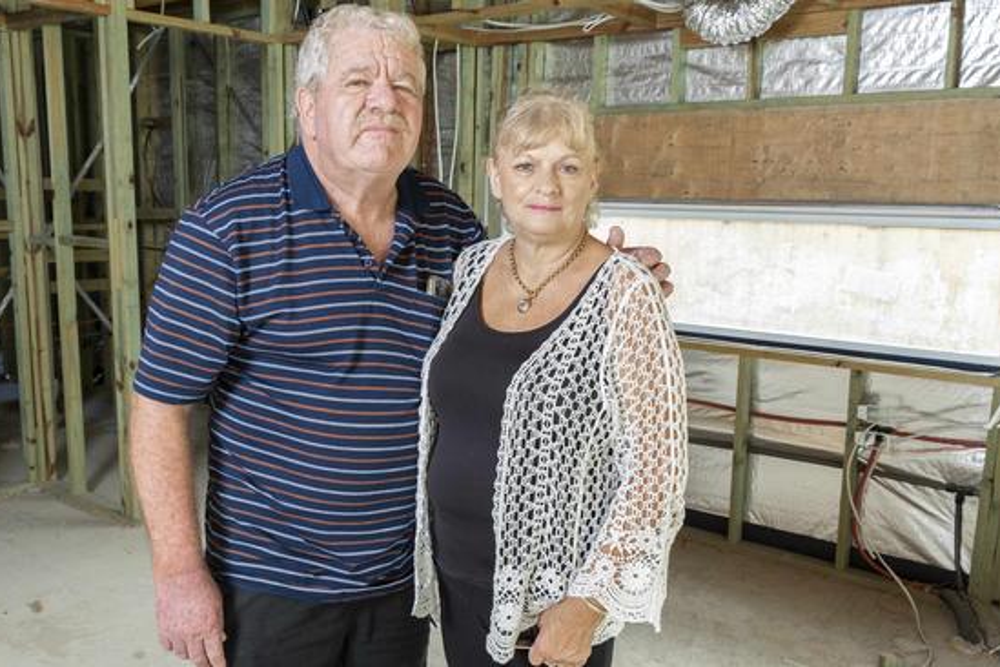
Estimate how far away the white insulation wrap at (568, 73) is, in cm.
394.7
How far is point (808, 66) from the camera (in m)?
3.354
